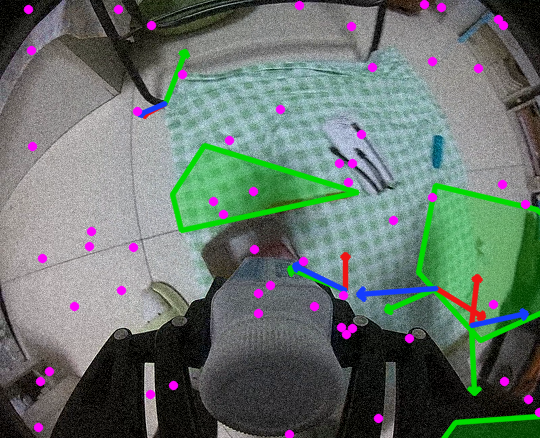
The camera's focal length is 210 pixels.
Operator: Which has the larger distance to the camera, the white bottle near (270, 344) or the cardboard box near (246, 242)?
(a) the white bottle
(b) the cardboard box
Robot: b
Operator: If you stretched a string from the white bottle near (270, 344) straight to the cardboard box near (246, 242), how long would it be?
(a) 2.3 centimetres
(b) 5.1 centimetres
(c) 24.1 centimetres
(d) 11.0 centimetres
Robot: c
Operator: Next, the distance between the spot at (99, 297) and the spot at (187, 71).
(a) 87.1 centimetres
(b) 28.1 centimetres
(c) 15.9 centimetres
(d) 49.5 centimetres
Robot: d
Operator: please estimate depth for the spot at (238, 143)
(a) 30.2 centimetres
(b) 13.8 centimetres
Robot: a
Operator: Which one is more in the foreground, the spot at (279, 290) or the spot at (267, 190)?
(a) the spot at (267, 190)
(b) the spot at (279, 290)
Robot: b
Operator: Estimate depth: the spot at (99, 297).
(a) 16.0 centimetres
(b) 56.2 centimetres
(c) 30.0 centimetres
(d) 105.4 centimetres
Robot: c
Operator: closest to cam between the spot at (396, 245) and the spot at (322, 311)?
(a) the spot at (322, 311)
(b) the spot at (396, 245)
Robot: a
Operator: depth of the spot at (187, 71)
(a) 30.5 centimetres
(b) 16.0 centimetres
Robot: a
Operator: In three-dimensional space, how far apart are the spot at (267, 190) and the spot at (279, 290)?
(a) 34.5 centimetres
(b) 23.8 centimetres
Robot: b
